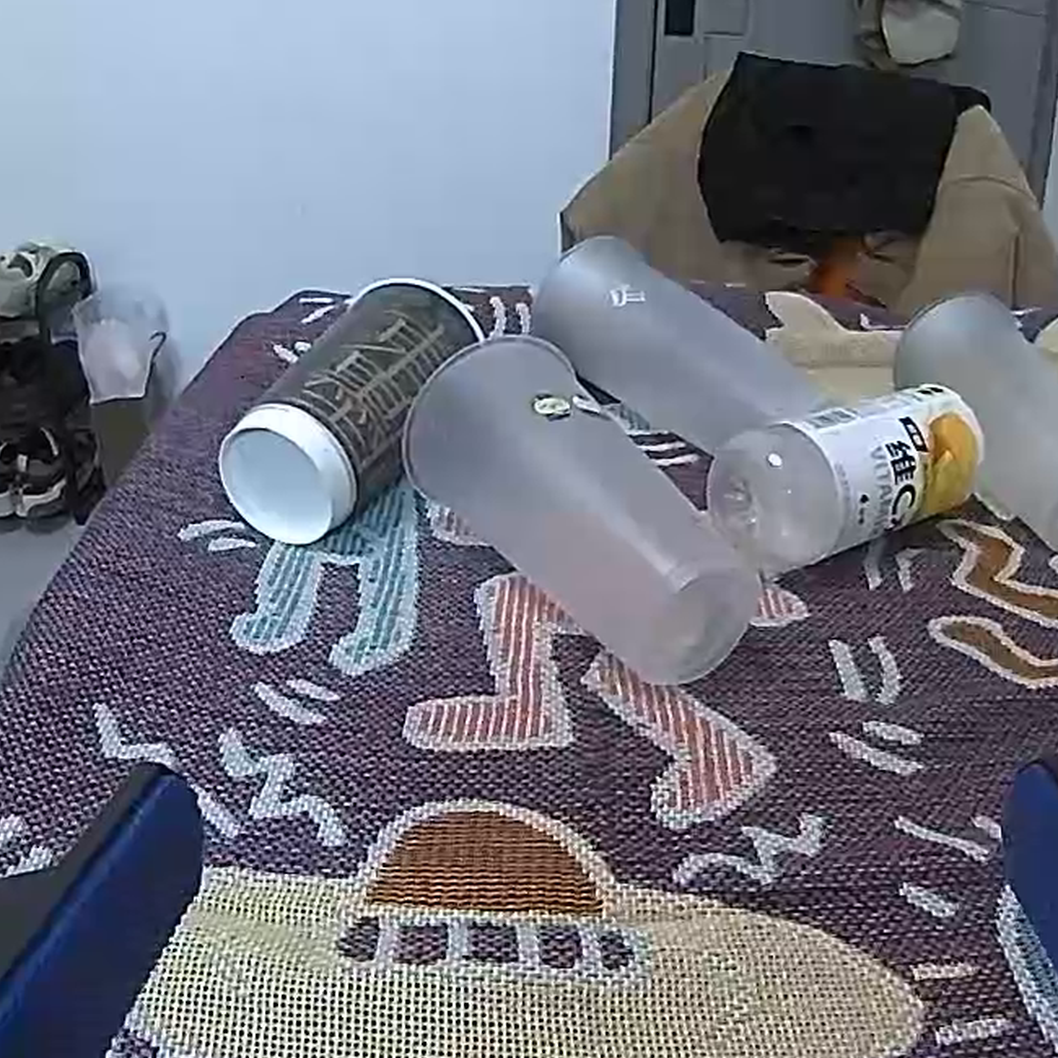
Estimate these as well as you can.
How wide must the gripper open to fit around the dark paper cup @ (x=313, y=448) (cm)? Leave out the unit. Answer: 6.5
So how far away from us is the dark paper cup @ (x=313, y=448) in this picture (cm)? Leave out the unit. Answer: 40.2
